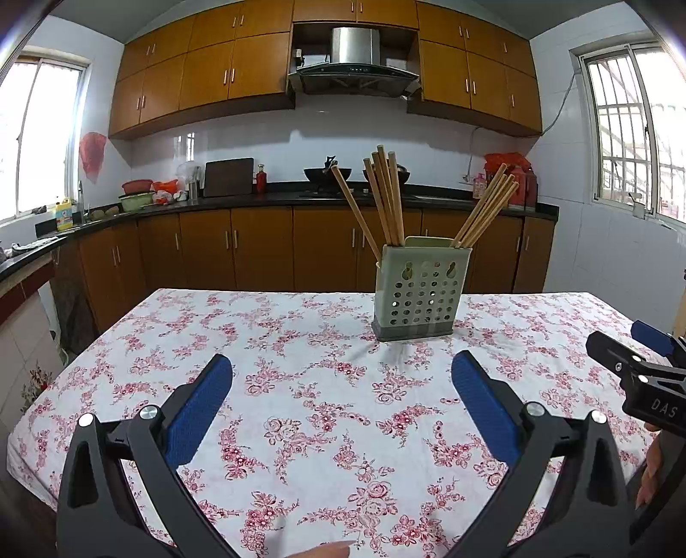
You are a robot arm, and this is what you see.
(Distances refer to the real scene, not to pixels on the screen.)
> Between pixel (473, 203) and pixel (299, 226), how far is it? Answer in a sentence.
Measured point to point, pixel (299, 226) and pixel (473, 203) are 1.31 m apart.
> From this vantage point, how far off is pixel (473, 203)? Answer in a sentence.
Pixel (473, 203) has a depth from the camera of 1.78 m.
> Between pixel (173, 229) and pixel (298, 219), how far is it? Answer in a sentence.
Taking depth into account, pixel (298, 219) and pixel (173, 229) are 0.84 m apart.
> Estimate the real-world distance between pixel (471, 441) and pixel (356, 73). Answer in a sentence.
The vector from pixel (471, 441) to pixel (356, 73) has a length of 1.84 m.
